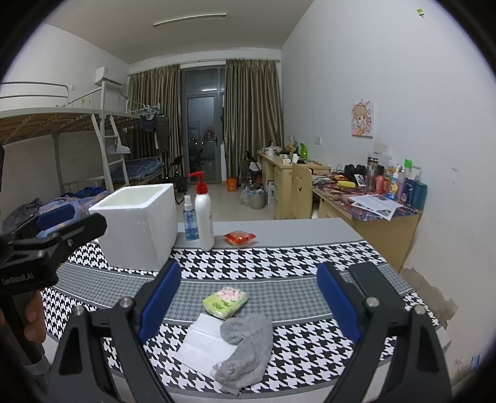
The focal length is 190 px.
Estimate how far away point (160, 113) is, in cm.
322.0
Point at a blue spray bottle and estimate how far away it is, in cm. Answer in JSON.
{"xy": [190, 222], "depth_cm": 51.5}
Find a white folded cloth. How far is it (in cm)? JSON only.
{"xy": [205, 344], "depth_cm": 22.6}
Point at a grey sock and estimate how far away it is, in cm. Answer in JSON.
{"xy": [246, 347], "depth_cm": 21.2}
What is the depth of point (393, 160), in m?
0.978
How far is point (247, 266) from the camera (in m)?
0.425
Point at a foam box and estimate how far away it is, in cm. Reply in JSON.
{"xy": [139, 226], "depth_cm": 34.2}
